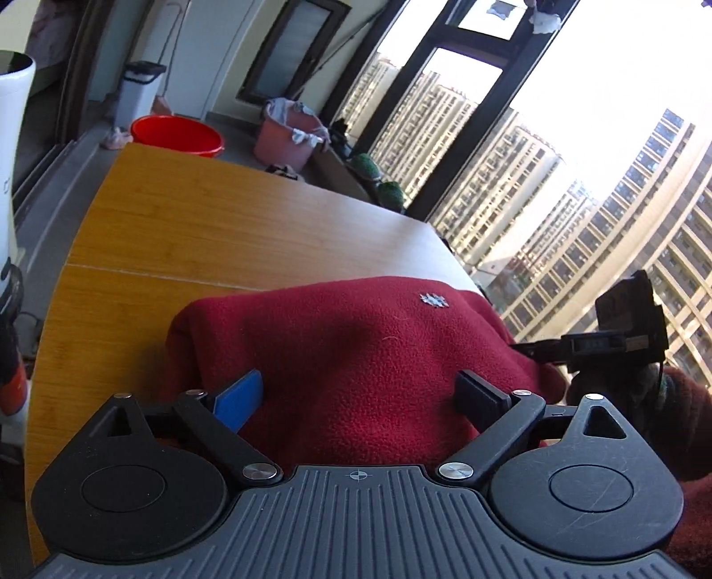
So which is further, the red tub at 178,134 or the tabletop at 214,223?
red tub
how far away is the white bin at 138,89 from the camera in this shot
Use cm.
120.4
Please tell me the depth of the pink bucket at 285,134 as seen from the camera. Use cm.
175.3
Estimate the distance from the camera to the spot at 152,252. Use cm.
26.1
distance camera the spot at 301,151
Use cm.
185.3
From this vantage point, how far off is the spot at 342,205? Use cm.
55.2
